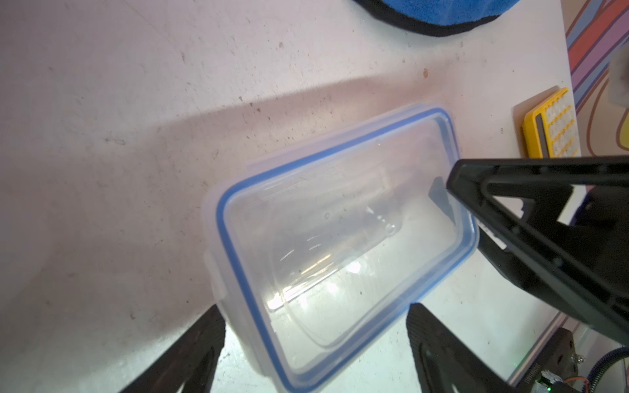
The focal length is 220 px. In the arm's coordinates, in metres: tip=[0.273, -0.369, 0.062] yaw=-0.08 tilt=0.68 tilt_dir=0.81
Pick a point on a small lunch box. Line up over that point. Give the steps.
Small lunch box: pixel (340, 238)
Where the gripper would land: (282, 284)
Gap right in the picture ~ 0.041 m
Gap up in the picture ~ 0.023 m
Picture right, in the arm's axes = (cos(yaw), sin(yaw)) = (cos(-0.08), sin(-0.08)) = (0.997, -0.080)
Picture up, in the arm's axes = (-sin(yaw), cos(yaw)) = (0.080, 0.997)
Move = gap right * picture right + gap up * picture up = 0.041 * (0.997, -0.080) + 0.023 * (0.080, 0.997) = (0.043, 0.020) m
Target = tip + move = (0.273, -0.369) + (0.043, 0.020) = (0.316, -0.349) m
Distance to move = sqrt(0.043**2 + 0.020**2) = 0.047 m
Already lined up (within 0.02 m)? 0.047 >= 0.02, so no
